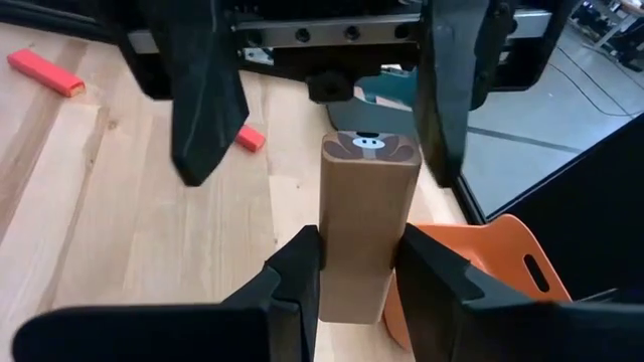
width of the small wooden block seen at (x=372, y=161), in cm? about 2.4 cm
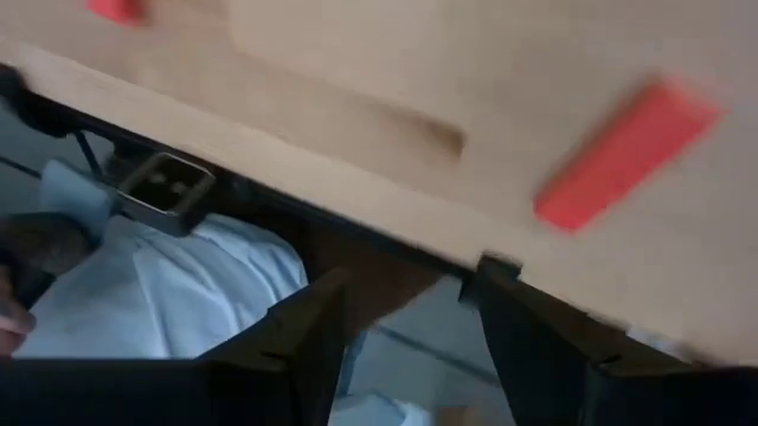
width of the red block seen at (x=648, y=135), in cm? about 2.8 cm
